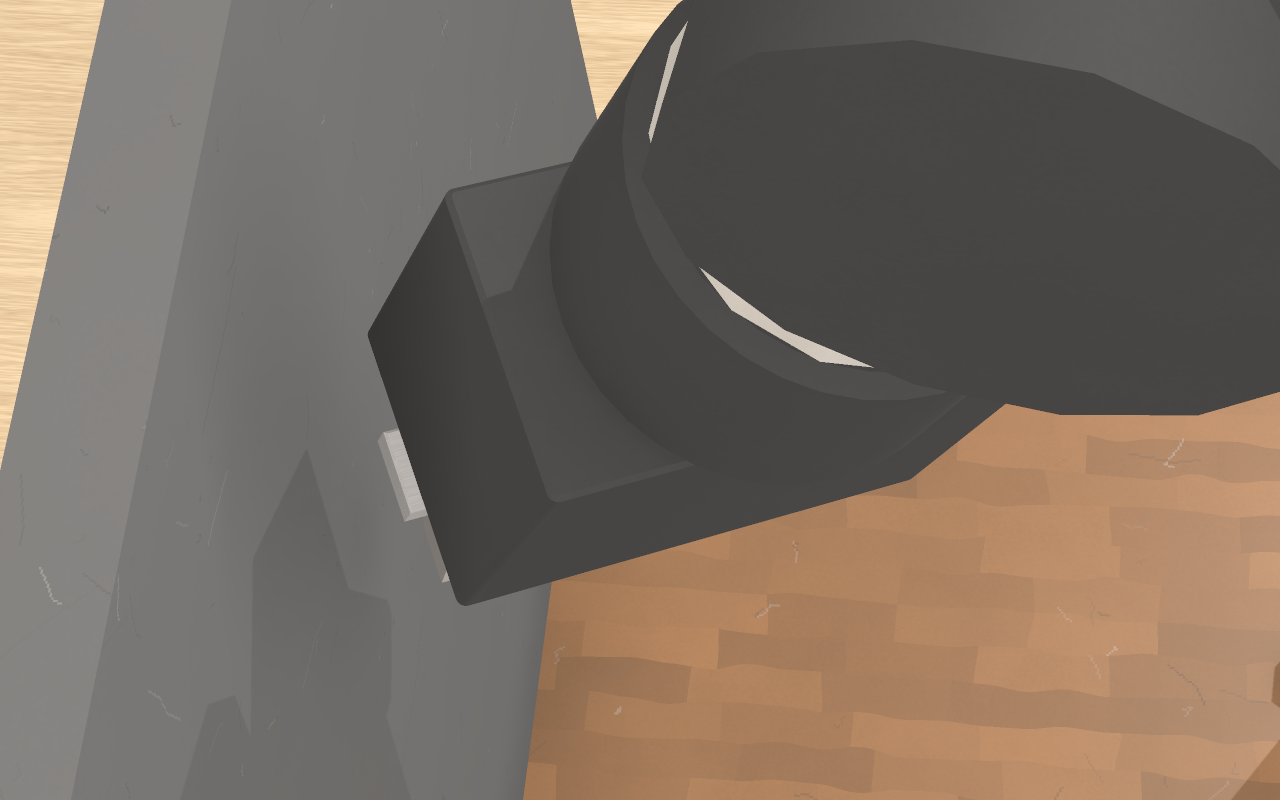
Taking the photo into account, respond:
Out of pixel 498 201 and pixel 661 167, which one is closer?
pixel 661 167

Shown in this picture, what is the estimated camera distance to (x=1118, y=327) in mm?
319

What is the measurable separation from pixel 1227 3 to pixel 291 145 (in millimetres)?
225

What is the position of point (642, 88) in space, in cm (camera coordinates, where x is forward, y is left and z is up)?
(38.6, 0.0, 4.2)

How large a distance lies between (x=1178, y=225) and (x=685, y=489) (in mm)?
153

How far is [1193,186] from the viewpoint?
0.287 meters

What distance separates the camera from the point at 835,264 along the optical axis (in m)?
0.324

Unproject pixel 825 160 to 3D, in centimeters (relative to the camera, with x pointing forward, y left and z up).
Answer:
(30.3, -2.0, 2.6)

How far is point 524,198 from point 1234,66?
0.165m

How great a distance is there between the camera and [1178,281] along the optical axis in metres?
0.306

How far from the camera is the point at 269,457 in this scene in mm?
471

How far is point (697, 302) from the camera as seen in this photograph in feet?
1.242

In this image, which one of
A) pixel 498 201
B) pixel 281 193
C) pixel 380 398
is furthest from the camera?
pixel 380 398

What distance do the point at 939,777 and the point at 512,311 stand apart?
0.340 meters

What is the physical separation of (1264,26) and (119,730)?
199 millimetres

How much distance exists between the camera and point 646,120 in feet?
1.258

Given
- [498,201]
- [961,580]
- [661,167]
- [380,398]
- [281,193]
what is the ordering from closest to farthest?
[661,167], [498,201], [281,193], [380,398], [961,580]

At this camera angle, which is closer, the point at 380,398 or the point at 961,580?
the point at 380,398

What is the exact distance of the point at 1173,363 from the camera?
1.060ft

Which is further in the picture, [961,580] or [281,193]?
[961,580]

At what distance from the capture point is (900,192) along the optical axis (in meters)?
0.305

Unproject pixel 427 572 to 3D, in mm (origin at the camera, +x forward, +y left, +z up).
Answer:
(601, 45, -37)

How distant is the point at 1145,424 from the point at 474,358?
37.2 cm
